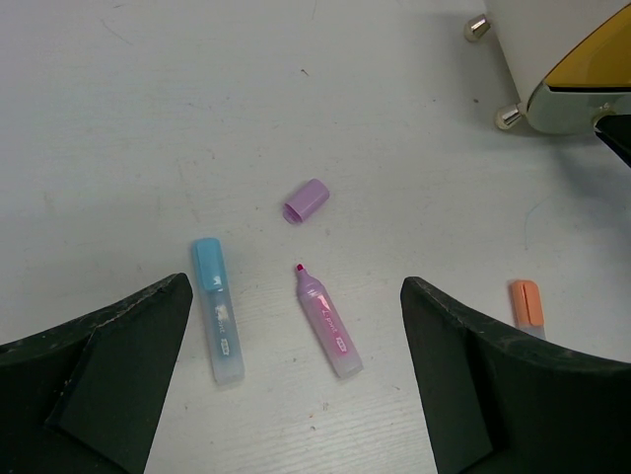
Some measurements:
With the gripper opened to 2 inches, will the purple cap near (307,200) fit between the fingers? yep
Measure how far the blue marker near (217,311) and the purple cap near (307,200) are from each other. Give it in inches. 4.9 inches
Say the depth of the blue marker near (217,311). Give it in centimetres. 31.2 centimetres
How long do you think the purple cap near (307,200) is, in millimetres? 48 millimetres
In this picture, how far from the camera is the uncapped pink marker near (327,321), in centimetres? 32.7 centimetres
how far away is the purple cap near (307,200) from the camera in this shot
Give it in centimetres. 34.9 centimetres
